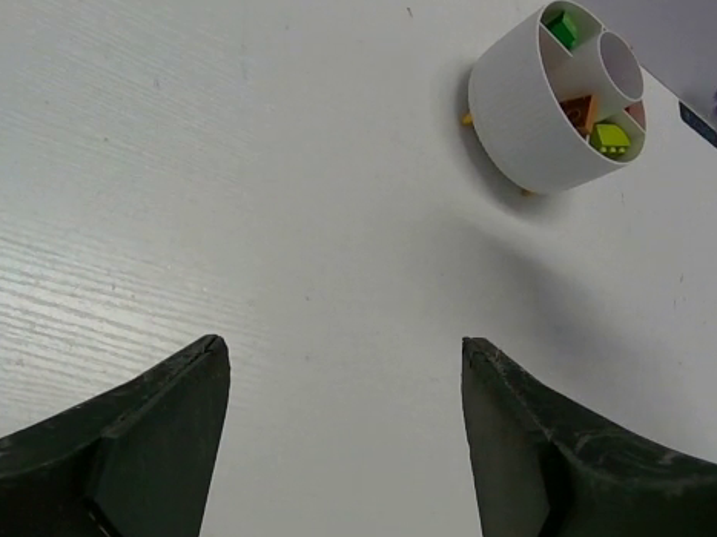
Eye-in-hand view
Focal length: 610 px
(1) What's the z-distance of point (22,247) from the camera? (in cm)
Solution: 30.0 centimetres
(2) Depth to point (39,407), please. (in cm)
Solution: 28.5 centimetres
(3) Point (286,500) and point (227,92): which of them is farther from the lens?
Solution: point (227,92)
(4) Give an estimate of the distance between point (227,92) and point (376,372). (in cm)
Solution: 20.9 centimetres
(5) Tell me how far into the scene point (376,372) sits, measured from the camera. (in cm)
Solution: 40.5 centimetres
(6) What is the distance between the camera and point (350,186)? (in cm)
Solution: 43.7 centimetres
(7) Give the 3D distance separating point (22,247) and point (350,186). (in cm)
Solution: 21.8 centimetres
